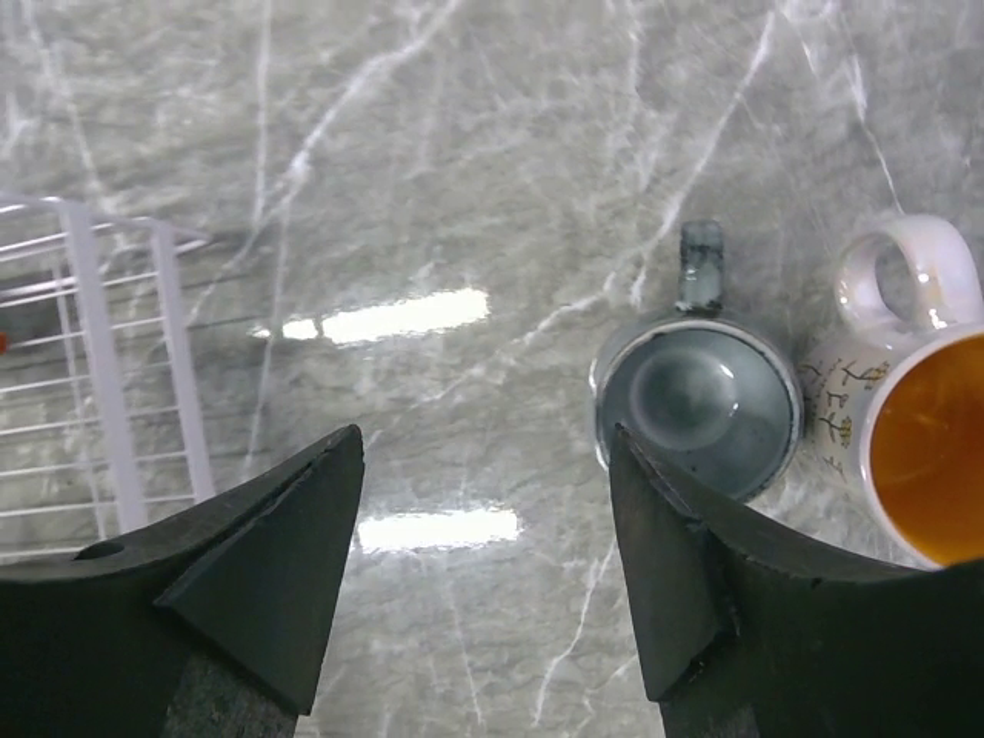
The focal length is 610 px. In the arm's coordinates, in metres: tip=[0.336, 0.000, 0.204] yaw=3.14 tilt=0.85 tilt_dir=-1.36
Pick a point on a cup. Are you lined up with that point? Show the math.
Cup: pixel (704, 392)
Going straight down, the gripper lands at: (581, 381)
Error right in the image ≈ 0.066 m
Error up in the image ≈ -0.005 m
Image right, in the arm's axes = (cos(yaw), sin(yaw)) = (cos(3.14), sin(3.14)) = (-1.000, 0.002)
Image up, in the arm's axes = (-sin(yaw), cos(yaw)) = (-0.002, -1.000)
Move = error right · image right + error up · image up = 0.066 · (-1.000, 0.002) + (-0.005) · (-0.002, -1.000) = (-0.066, 0.005) m
Goal = tip + move = (0.336, 0.000) + (-0.066, 0.005) = (0.270, 0.005) m
Length of the move = √((-0.066)² + 0.005²) = 0.066 m
Lined up (within 0.02 m)? 0.066 ≥ 0.02, so no
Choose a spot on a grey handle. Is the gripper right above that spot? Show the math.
Grey handle: pixel (701, 237)
Going straight down, the gripper lands at: (581, 381)
Error right in the image ≈ 0.059 m
Error up in the image ≈ 0.066 m
Image right, in the arm's axes = (cos(yaw), sin(yaw)) = (cos(3.14), sin(3.14)) = (-1.000, 0.002)
Image up, in the arm's axes = (-sin(yaw), cos(yaw)) = (-0.002, -1.000)
Move = error right · image right + error up · image up = 0.059 · (-1.000, 0.002) + 0.066 · (-0.002, -1.000) = (-0.059, -0.066) m
Goal = tip + move = (0.336, 0.000) + (-0.059, -0.066) = (0.277, -0.066) m
Length of the move = √((-0.059)² + (-0.066)²) = 0.089 m
Lined up (within 0.02 m)? 0.089 ≥ 0.02, so no
